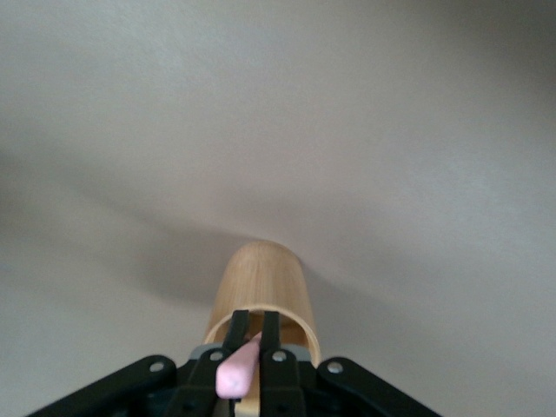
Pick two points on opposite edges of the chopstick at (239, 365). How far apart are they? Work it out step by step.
True span ≈ 1.1 cm
Edge pixels: (224, 360), (255, 370)
Span in the image = √((255 − 224)² + (370 − 360)²) = 33 px
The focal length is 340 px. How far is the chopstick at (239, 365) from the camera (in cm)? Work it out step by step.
Depth = focal length × true span ÷ span in the image = 340 × 1.1 ÷ 33 = 11.3 cm
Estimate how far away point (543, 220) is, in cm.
33.8
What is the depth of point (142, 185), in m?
0.318
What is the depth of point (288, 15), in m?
0.286
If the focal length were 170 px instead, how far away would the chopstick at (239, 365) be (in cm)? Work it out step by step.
Depth = focal length × true span ÷ span in the image = 170 × 1.1 ÷ 33 = 5.7 cm
